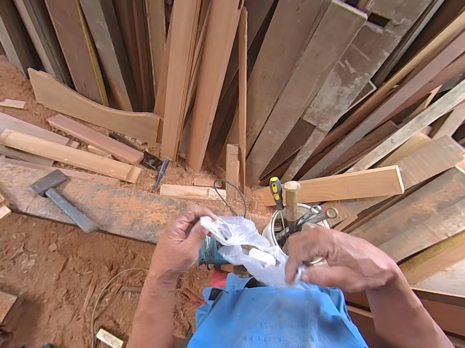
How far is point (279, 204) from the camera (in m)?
0.63
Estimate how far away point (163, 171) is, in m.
1.13
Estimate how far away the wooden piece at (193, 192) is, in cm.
116.1
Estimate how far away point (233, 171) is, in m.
1.14
